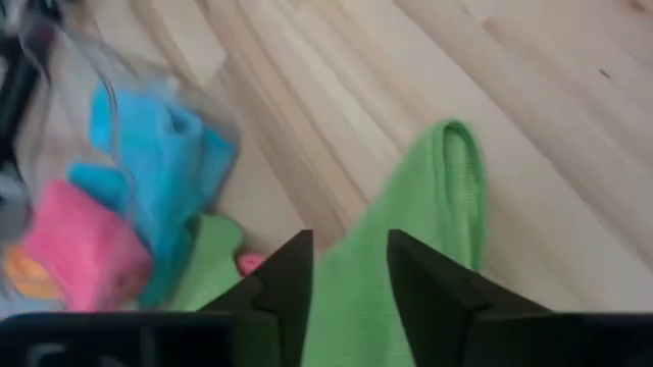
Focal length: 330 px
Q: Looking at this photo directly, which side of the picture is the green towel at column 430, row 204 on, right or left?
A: Right.
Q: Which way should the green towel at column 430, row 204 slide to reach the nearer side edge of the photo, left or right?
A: Right.
